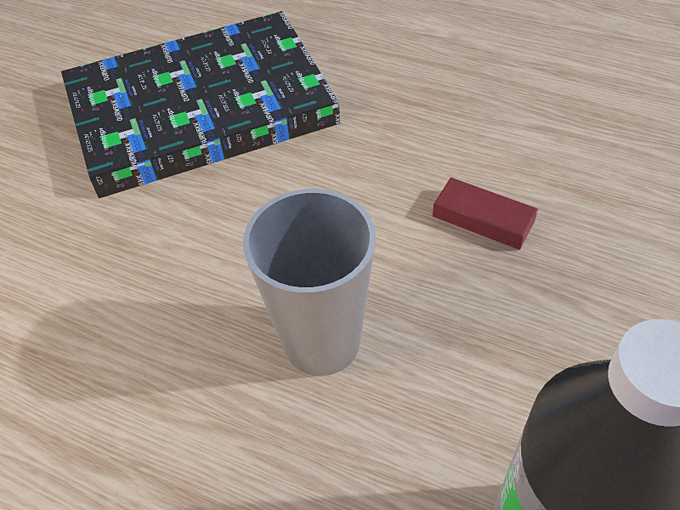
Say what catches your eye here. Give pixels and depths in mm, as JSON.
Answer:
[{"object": "cup", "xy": [313, 257], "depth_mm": 419}, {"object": "book", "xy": [195, 102], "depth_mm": 554}]

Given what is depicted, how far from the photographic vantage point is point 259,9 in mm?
662

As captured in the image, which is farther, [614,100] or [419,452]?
[614,100]

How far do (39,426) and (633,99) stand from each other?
1.588 feet

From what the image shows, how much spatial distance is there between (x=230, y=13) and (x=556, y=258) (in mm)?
377

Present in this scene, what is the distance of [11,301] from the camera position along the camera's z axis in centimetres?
47.4

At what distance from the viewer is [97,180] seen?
0.514 m

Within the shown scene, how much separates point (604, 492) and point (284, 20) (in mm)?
484

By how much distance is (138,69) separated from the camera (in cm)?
58.2

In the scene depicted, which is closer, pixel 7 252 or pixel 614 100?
pixel 7 252

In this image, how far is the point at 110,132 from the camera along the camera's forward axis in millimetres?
538

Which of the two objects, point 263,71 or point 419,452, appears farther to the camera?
point 263,71

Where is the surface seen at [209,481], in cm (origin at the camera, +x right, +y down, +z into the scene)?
(-7.1, 12.4, 39.5)

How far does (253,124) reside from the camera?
1.759ft

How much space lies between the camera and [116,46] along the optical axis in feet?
2.090

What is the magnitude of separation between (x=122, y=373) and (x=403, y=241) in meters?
0.199

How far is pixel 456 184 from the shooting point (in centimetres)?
49.9

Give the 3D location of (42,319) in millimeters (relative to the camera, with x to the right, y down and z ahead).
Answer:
(-191, 41, 465)
